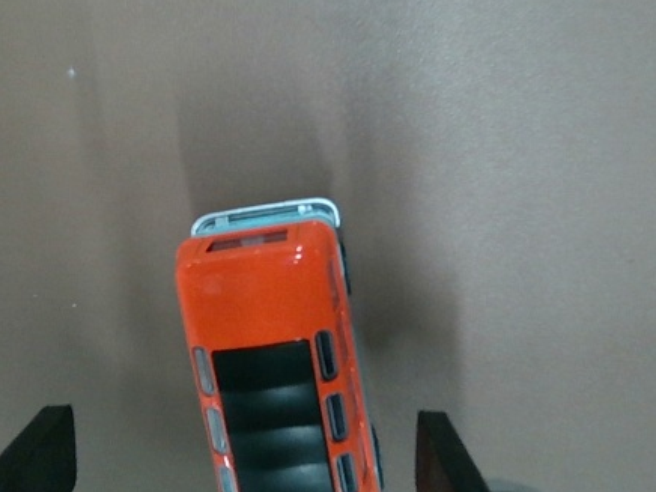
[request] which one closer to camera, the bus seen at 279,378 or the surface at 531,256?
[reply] bus seen at 279,378
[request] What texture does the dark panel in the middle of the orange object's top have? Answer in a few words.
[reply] Ridges running across it
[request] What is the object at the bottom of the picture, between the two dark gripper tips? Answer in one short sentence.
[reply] It is an orange-red toy bus.
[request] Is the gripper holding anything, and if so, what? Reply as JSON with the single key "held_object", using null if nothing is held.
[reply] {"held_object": null}
